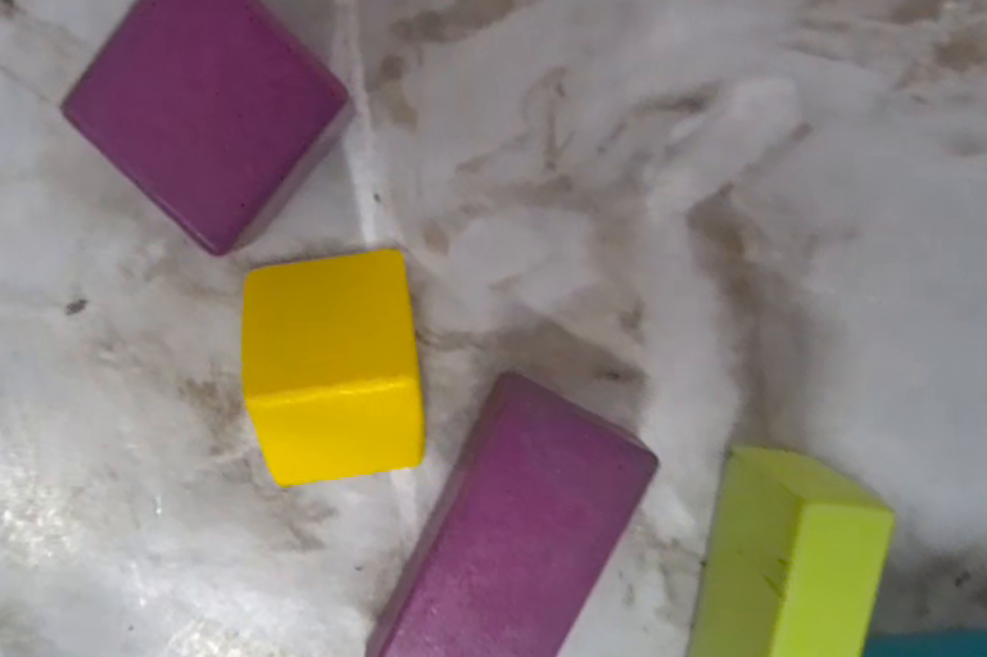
Operator: Suppose the purple wooden bar at (510,563) and the small yellow wooden cube at (333,366) trade spots. Would the purple wooden bar at (510,563) then be the one farther left in the image?
Robot: yes
Operator: A person stands across from the camera looking straight at it. To that person, is the purple wooden bar at (510,563) on the right or left side of the purple wooden cube at (203,94)?
Robot: left
Operator: If the two vertical halves of the frame changed places, would the purple wooden cube at (203,94) be found to the right of the centre line?
Robot: yes
